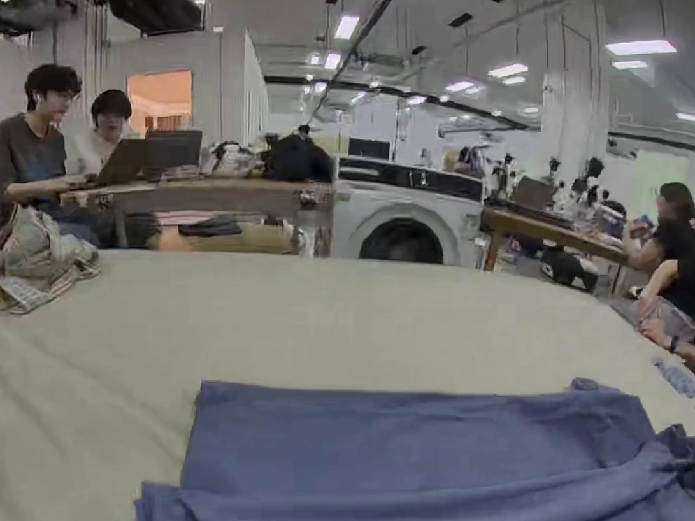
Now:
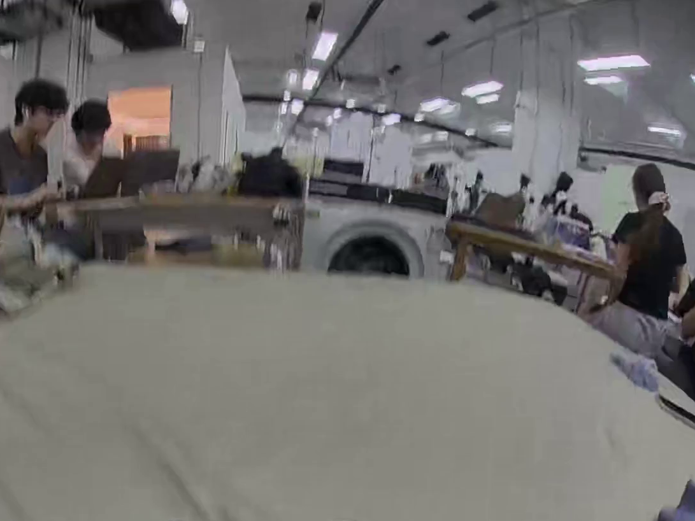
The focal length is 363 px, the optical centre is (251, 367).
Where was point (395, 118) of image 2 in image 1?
[420, 99]
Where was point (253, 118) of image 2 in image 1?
[276, 100]
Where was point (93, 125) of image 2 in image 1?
[111, 109]
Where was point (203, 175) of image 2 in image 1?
[227, 157]
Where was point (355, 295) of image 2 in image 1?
[391, 284]
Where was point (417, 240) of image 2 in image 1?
[451, 224]
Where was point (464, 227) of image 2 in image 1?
[497, 213]
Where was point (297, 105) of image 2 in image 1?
[320, 86]
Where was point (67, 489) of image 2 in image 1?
[82, 514]
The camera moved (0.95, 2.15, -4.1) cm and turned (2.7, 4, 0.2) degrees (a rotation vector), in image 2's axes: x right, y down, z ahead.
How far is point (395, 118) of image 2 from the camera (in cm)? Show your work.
In image 1: (420, 99)
Lens distortion: too large to triangulate
Depth ≈ 623.0 cm
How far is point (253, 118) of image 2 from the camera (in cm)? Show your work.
In image 1: (276, 100)
Lens distortion: too large to triangulate
Depth ≈ 636.1 cm
